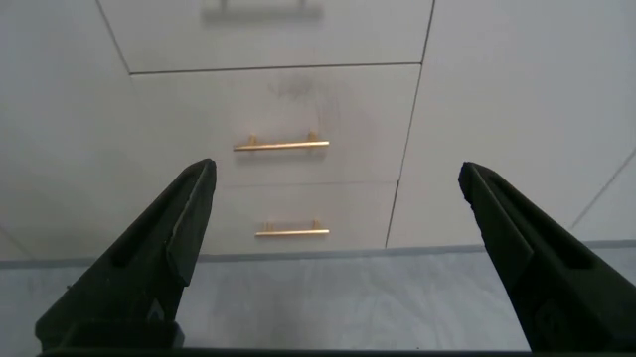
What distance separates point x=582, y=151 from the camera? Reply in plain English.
The camera is 619 mm from point x=582, y=151.
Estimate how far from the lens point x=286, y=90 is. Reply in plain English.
Looks like 493 mm.
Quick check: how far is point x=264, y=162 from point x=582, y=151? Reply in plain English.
About 605 mm, straight-line.
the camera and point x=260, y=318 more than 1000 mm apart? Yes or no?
no
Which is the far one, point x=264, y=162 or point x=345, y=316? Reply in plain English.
I think point x=345, y=316.
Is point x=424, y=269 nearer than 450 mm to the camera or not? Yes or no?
no
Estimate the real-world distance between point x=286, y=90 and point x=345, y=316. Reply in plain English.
About 547 mm, straight-line.
